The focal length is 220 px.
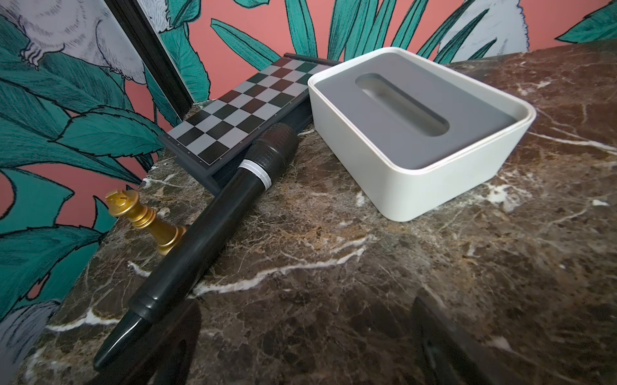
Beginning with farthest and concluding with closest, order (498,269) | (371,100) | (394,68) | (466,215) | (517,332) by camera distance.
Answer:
1. (394,68)
2. (371,100)
3. (466,215)
4. (498,269)
5. (517,332)

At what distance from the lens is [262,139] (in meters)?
0.229

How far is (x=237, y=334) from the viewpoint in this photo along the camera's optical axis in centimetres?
15.6

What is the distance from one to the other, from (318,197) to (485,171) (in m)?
0.144

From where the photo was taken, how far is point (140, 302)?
15.3 centimetres

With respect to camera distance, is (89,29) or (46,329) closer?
(46,329)

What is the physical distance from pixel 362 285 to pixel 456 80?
195 mm

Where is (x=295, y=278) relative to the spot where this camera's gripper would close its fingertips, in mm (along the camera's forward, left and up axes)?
(78, 6, -18)

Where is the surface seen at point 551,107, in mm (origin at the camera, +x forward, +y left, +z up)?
(239, -276, 82)

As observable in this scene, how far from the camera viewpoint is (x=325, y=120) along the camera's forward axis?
0.236 meters

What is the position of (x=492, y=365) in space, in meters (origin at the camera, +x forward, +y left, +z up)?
(0.060, -0.052, -0.046)

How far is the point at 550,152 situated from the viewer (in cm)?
20.4

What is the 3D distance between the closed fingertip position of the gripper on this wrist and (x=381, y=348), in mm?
79

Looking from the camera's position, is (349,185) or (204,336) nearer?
(204,336)

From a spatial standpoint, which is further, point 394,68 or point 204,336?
point 394,68

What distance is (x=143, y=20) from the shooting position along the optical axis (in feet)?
1.157

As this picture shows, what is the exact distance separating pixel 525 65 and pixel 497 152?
0.785 feet

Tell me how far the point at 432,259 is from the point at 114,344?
23.0cm

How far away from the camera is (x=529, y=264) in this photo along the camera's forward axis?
15.0 cm

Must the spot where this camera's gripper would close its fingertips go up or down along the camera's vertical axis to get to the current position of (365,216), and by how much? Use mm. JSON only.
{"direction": "up", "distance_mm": 25}

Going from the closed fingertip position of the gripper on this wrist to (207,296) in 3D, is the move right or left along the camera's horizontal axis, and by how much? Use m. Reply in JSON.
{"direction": "left", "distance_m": 0.078}

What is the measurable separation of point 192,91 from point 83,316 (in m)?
0.384

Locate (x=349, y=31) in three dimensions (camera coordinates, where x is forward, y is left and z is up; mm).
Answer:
(352, -76, 238)

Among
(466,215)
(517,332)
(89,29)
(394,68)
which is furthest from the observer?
(89,29)

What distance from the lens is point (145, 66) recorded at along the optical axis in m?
0.386

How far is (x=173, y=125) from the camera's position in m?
0.438

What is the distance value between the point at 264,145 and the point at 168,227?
0.114 m
